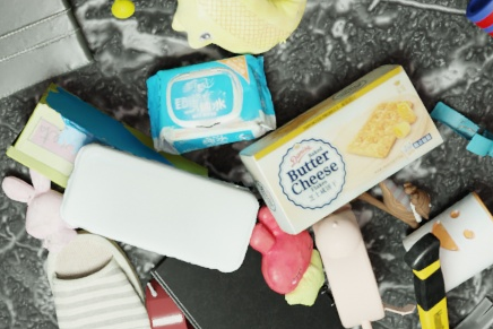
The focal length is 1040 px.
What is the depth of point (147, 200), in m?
1.081
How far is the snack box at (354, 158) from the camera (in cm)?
117.8
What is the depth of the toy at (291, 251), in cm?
121.6
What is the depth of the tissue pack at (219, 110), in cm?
118.4
